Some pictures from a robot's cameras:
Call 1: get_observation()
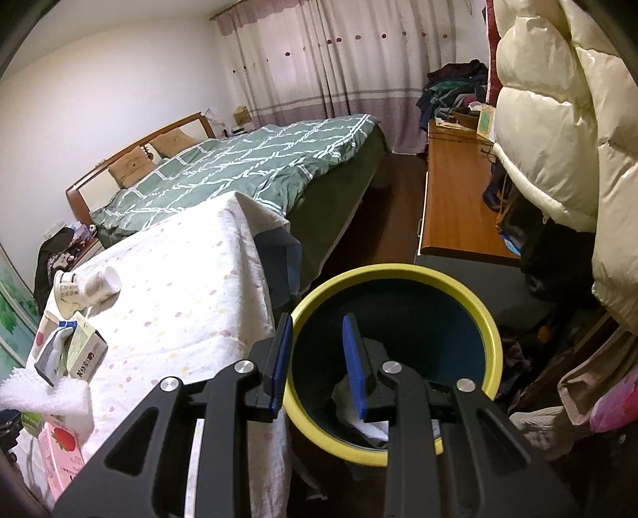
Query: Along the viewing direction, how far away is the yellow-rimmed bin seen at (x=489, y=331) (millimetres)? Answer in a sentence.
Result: The depth at the yellow-rimmed bin seen at (x=489, y=331) is 199 mm.
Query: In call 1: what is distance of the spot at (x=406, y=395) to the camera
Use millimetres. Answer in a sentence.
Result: Seen from the camera, the spot at (x=406, y=395) lies at a depth of 63 mm.
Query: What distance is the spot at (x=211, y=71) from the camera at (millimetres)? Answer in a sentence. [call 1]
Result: The depth of the spot at (x=211, y=71) is 2349 mm.
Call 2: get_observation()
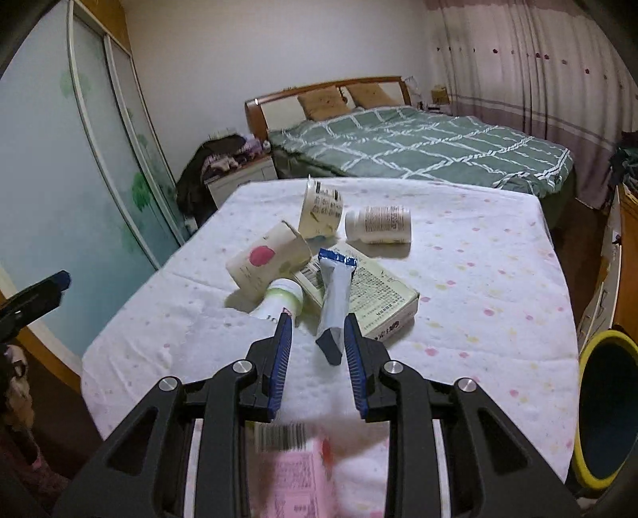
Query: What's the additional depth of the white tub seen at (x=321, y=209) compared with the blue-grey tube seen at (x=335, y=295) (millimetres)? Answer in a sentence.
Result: The depth offset of the white tub seen at (x=321, y=209) relative to the blue-grey tube seen at (x=335, y=295) is 131 mm.
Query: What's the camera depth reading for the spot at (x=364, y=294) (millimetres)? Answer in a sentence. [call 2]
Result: The distance between the lens and the spot at (x=364, y=294) is 215 mm.
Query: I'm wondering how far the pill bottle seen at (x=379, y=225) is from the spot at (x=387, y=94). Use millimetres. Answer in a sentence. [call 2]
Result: The estimated distance from the pill bottle seen at (x=379, y=225) to the spot at (x=387, y=94) is 2799 mm.
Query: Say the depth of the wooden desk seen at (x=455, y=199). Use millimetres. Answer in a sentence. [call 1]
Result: Measured from the camera, the wooden desk seen at (x=455, y=199) is 610 mm away.
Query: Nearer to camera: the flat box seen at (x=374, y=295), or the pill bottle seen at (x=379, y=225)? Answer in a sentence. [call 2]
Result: Between the flat box seen at (x=374, y=295) and the pill bottle seen at (x=379, y=225), the one closer to the camera is the flat box.
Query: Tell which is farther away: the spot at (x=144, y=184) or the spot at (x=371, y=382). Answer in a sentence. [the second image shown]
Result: Seen from the camera, of the spot at (x=144, y=184) and the spot at (x=371, y=382) the further one is the spot at (x=144, y=184).
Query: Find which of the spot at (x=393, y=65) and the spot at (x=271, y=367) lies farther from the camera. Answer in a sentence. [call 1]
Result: Checking the spot at (x=393, y=65) against the spot at (x=271, y=367), the farther from the camera turns out to be the spot at (x=393, y=65).
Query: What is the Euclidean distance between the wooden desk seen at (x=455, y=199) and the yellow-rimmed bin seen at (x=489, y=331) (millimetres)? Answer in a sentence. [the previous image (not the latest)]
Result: The real-world distance between the wooden desk seen at (x=455, y=199) and the yellow-rimmed bin seen at (x=489, y=331) is approximately 529 mm.
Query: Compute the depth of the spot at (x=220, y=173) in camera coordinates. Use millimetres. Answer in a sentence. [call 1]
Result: Relative to the camera, the spot at (x=220, y=173) sits at a depth of 1305 mm.
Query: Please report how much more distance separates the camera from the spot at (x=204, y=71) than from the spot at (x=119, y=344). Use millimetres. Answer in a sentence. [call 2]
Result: The extra depth of the spot at (x=204, y=71) over the spot at (x=119, y=344) is 1278 mm.
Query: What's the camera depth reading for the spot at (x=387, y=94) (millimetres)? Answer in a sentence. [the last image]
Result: From the lens, the spot at (x=387, y=94) is about 2244 mm away.
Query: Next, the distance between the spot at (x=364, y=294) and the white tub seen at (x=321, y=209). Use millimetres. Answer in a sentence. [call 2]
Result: distance from the spot at (x=364, y=294) to the white tub seen at (x=321, y=209) is roughly 133 mm
